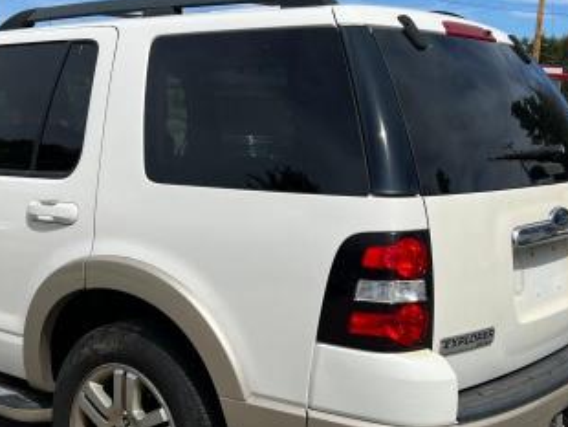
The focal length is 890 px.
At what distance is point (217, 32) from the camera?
3.00 m

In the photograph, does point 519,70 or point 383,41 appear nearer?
point 383,41

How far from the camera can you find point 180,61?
3071 millimetres

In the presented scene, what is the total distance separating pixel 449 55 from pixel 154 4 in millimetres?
1170

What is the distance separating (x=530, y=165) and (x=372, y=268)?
36.2 inches

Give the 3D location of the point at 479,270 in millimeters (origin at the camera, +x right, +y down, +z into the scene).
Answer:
(587, 172, 2741)

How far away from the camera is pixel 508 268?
9.41ft

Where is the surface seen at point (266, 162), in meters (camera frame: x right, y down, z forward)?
(-0.06, -0.16, 2.75)

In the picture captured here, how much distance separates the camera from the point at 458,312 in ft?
8.71

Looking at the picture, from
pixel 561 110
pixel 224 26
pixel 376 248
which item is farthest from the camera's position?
pixel 561 110

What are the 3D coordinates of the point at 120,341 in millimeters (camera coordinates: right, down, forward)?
(-568, 444, 3042)

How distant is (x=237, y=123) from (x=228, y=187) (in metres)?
0.22

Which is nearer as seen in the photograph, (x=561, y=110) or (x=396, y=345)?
(x=396, y=345)

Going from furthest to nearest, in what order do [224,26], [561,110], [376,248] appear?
1. [561,110]
2. [224,26]
3. [376,248]

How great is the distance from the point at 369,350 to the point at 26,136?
1.71m

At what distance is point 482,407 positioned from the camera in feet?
8.78

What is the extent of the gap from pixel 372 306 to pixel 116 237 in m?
0.99

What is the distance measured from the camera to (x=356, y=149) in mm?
2611

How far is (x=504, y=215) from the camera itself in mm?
2882

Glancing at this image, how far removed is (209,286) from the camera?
110 inches

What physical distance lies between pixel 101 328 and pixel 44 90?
1009mm

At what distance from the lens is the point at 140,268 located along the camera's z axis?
2927 mm
